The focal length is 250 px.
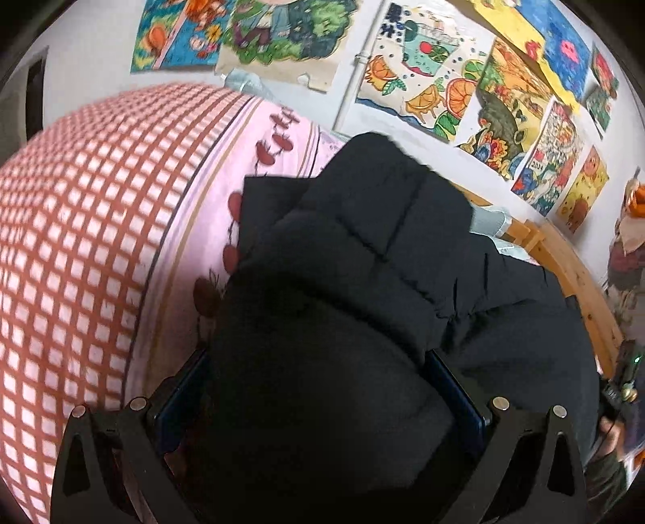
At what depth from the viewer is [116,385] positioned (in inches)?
2.54

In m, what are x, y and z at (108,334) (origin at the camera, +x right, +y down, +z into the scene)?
(-0.080, 0.020, 0.067)

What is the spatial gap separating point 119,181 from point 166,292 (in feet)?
0.198

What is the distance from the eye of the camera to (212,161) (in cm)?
11.7

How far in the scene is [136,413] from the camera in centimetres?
5.4

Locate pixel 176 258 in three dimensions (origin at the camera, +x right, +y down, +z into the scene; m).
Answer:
(-0.061, -0.009, 0.094)

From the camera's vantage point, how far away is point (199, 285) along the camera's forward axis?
100mm

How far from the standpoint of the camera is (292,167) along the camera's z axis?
0.167 meters

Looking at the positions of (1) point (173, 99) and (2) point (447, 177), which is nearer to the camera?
(1) point (173, 99)

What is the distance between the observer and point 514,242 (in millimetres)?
626

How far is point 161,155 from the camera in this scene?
99 mm

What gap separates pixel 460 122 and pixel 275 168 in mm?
568

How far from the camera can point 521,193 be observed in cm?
56.3

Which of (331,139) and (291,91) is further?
(291,91)

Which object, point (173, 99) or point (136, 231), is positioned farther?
point (173, 99)

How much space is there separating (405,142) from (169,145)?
0.553m

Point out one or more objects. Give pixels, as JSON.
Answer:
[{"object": "black puffer jacket", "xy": [363, 250]}, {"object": "red-checked cover", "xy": [81, 242]}]

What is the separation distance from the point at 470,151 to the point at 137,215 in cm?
70.0
